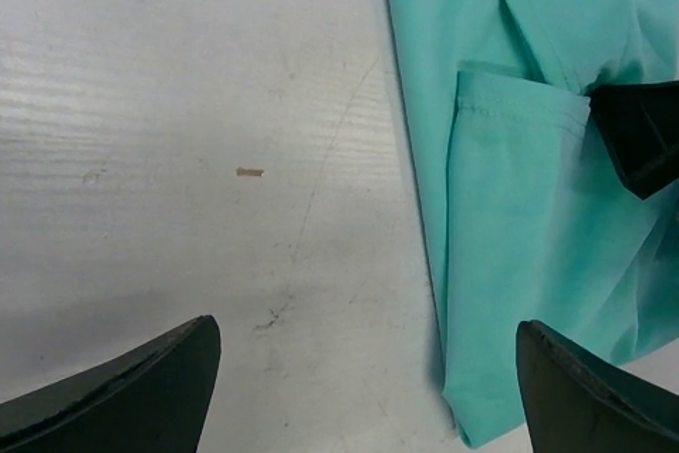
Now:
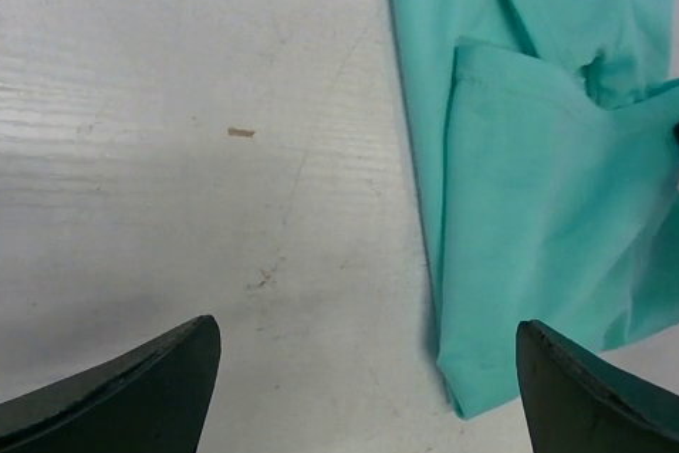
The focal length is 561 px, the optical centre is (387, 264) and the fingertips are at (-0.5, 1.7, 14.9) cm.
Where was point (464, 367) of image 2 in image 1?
[470, 398]
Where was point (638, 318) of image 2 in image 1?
[645, 333]
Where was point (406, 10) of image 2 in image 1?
[411, 37]
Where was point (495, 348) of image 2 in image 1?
[500, 380]
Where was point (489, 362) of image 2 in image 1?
[495, 393]
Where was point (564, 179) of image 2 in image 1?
[568, 203]
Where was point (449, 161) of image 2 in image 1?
[454, 191]
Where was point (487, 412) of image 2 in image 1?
[494, 440]
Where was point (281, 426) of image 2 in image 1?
out of view
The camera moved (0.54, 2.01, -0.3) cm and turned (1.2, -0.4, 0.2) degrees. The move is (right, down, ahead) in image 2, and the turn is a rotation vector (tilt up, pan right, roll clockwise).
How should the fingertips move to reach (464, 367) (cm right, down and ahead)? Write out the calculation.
In image 1: (470, 398)
Lens distortion: small
Corrected for the turn = (470, 398) rotated by (-1.2, 0.4, -0.2) degrees = (475, 410)
Parallax in y = 410 − 367 = 43 px
Pixels from centre = 410 − 264 = 146 px
Depth = (focal length × move down − pixels from centre × move ahead) ÷ parallax = (561 × 2.01 − 146 × (-0.3)) ÷ 43 = (1127.61 − (-43.8)) ÷ 43 = 1171.41 ÷ 43 = 27.2 cm
Right of the camera = (x − centre x) × depth ÷ focal length = (464 − 387) × 27.2 ÷ 561 = 3.7 cm
Down from the camera = (y − centre y) × depth ÷ focal length = (367 − 264) × 27.2 ÷ 561 = 5.0 cm
From the fingertips = (right, down, depth) − fingertips = (3.7, 5.0, 27.2) − (-0.5, 1.7, 14.9) = (4.2, 3.3, 12.3) cm
Would closing now pinch that exact spot? no
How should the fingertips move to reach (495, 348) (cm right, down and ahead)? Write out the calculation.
In image 1: (500, 380)
Lens distortion: small
Corrected for the turn = (500, 380) rotated by (-1.2, 0.4, -0.2) degrees = (505, 392)
Parallax in y = 392 − 348 = 44 px
Pixels from centre = 392 − 264 = 128 px
Depth = (focal length × move down − pixels from centre × move ahead) ÷ parallax = (561 × 2.01 − 128 × (-0.3)) ÷ 44 = (1127.61 − (-38.4)) ÷ 44 = 1166.01 ÷ 44 = 26.5 cm
Right of the camera = (x − centre x) × depth ÷ focal length = (495 − 387) × 26.5 ÷ 561 = 5.1 cm
Down from the camera = (y − centre y) × depth ÷ focal length = (348 − 264) × 26.5 ÷ 561 = 4.0 cm
From the fingertips = (right, down, depth) − fingertips = (5.1, 4.0, 26.5) − (-0.5, 1.7, 14.9) = (5.6, 2.3, 11.6) cm
Would closing now pinch that exact spot? no
